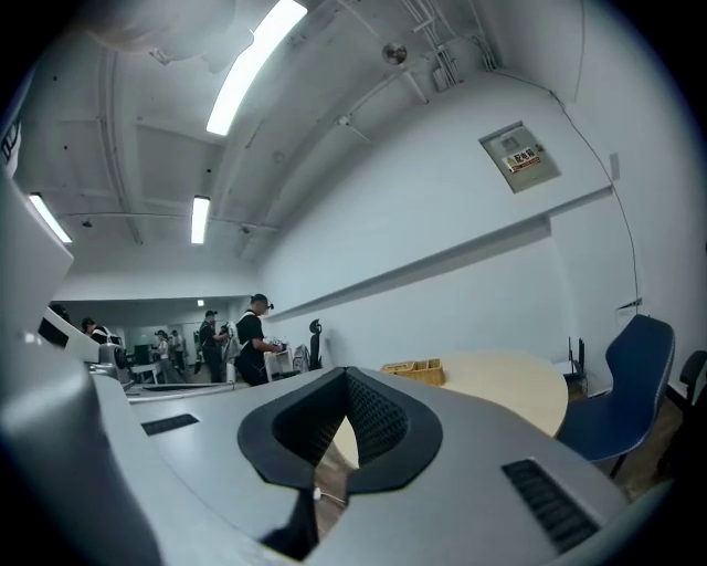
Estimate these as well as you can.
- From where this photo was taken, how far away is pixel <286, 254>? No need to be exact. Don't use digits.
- two hundred seventy-nine centimetres
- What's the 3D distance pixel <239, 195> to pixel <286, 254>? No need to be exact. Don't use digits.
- one hundred twenty-seven centimetres
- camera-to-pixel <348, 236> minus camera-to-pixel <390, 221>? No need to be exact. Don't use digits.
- thirty-four centimetres
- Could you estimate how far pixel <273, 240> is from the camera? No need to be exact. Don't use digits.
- three hundred seventeen centimetres
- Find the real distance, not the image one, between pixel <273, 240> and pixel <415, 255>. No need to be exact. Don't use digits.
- two hundred eighty-nine centimetres
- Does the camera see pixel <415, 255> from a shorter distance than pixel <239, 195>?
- yep
